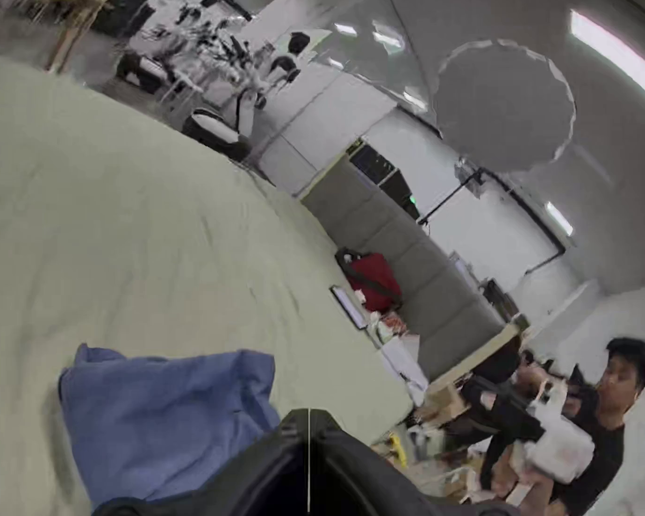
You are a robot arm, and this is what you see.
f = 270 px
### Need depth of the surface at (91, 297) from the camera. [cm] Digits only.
21.5

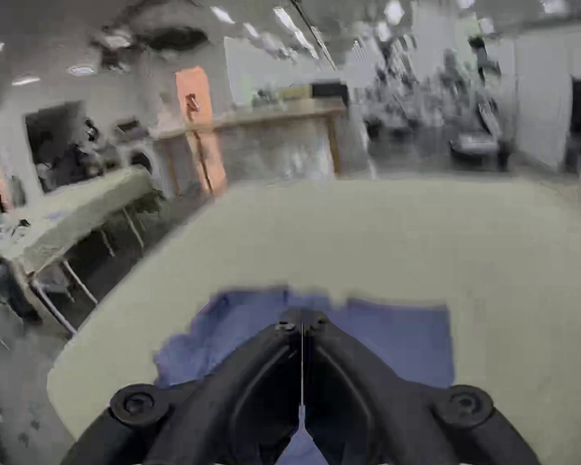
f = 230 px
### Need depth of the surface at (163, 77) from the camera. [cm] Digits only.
560.5

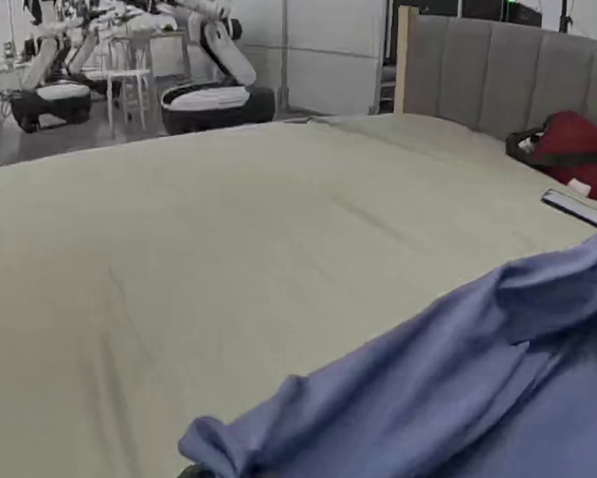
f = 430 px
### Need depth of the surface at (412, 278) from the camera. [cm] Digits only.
47.1

